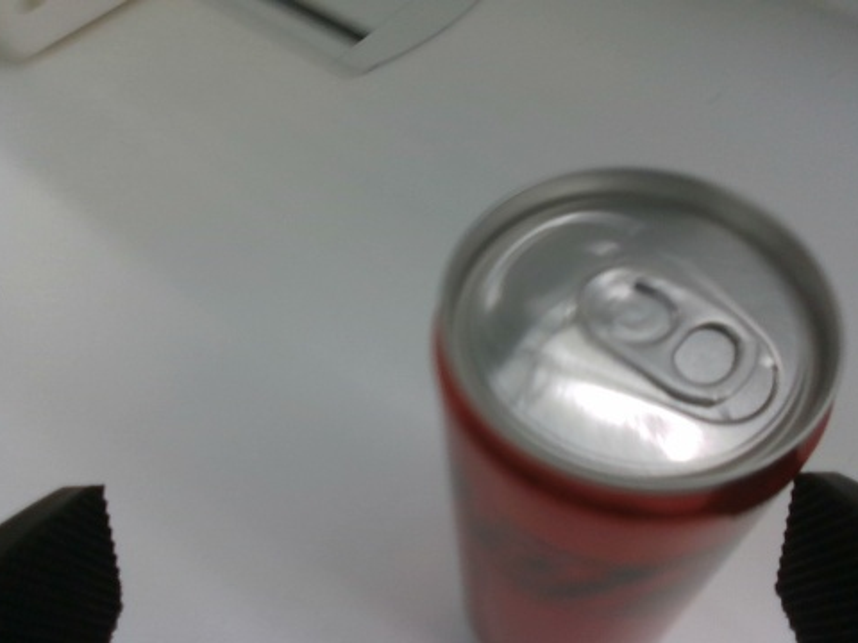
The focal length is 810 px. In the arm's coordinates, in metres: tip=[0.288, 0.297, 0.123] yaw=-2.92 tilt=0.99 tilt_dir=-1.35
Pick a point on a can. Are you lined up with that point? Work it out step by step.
Can: at (639, 393)
Spot straight below the gripper: below the picture
Gap right in the picture ≈ 0.033 m
Gap up in the picture ≈ 0.034 m
Picture right, in the arm's axes = (cos(yaw), sin(yaw)) = (cos(-2.92), sin(-2.92)) = (-0.976, -0.220)
Picture up, in the arm's axes = (-sin(yaw), cos(yaw)) = (0.220, -0.976)
Move = gap right × picture right + gap up × picture up = 0.033 × (-0.976, -0.220) + 0.034 × (0.220, -0.976) = (-0.025, -0.040) m
Target = tip + move = (0.288, 0.297) + (-0.025, -0.040) = (0.263, 0.257) m
Distance to move = √((-0.025)² + (-0.040)²) = 0.047 m
Lined up (within 0.02 m)? 0.047 ≥ 0.02, so no
